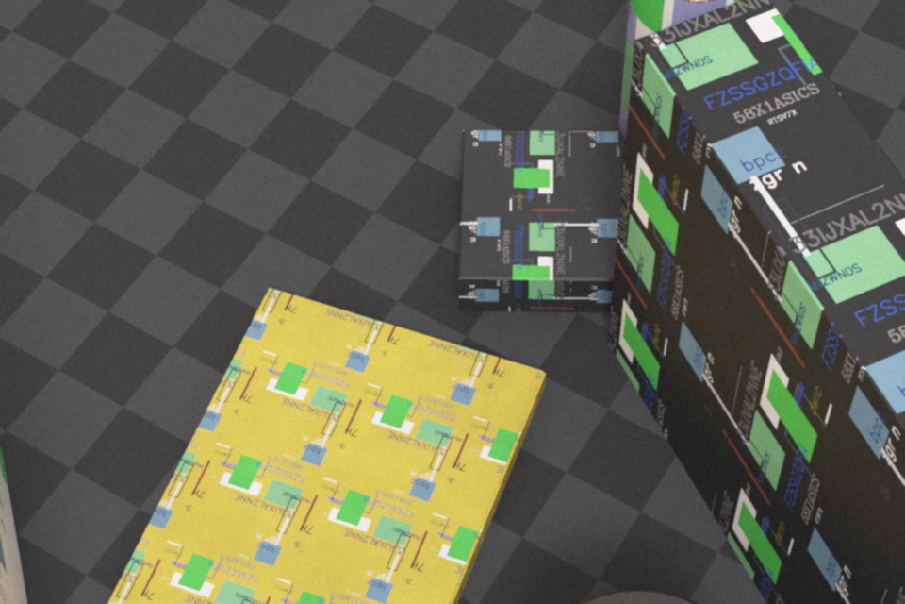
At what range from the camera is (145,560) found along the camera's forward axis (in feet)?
2.626

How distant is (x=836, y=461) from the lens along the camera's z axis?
0.667 metres

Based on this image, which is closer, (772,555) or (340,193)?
(772,555)

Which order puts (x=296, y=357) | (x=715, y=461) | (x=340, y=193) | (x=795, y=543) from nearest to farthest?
(x=795, y=543)
(x=715, y=461)
(x=296, y=357)
(x=340, y=193)

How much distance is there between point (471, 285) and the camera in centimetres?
86.2

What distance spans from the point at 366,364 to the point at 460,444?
2.30 inches

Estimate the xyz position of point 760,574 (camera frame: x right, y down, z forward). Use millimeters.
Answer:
(127, 112, 790)

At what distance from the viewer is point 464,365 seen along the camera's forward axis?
0.850 meters

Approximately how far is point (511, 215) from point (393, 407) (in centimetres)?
10.7

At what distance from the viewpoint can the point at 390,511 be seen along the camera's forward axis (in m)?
0.811

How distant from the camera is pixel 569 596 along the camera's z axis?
80.0cm

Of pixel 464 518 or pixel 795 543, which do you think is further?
pixel 464 518

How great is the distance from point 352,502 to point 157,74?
10.69 inches

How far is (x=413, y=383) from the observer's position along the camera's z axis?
0.846m

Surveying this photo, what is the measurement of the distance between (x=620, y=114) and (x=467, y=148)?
0.252ft

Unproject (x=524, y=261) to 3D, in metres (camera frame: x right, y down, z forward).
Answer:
(0.033, -0.018, 0.862)

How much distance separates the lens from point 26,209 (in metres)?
0.918
